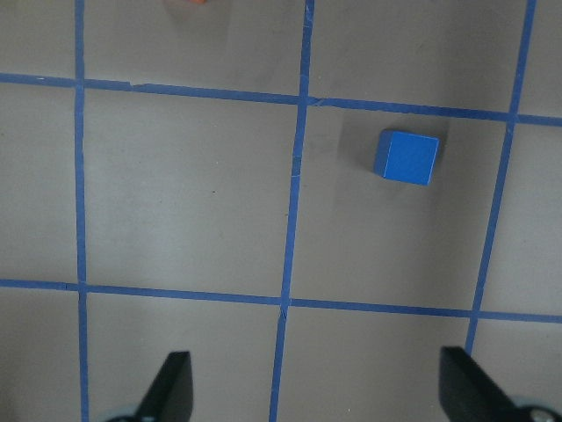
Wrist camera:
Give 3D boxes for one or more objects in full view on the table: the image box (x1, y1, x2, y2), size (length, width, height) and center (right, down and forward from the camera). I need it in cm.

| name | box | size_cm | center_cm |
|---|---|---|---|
| blue cube | [374, 130, 439, 186] | [5.4, 4.9, 5.1] | [13.0, -5.9, 44.1] |

